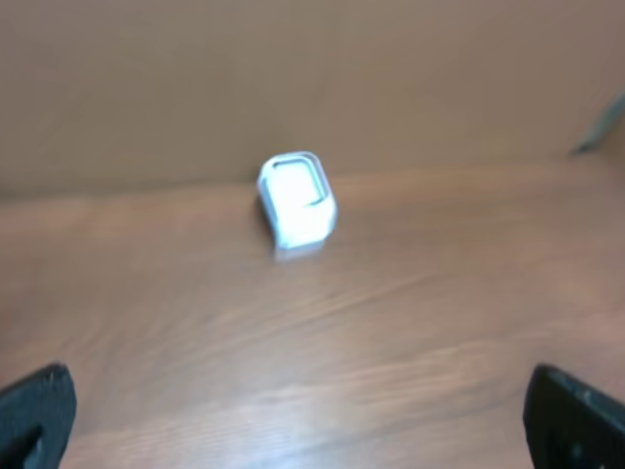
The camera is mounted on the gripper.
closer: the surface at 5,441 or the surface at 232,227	The surface at 5,441
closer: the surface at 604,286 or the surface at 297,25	The surface at 297,25
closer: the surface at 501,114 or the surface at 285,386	The surface at 285,386
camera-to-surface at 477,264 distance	75.1 cm
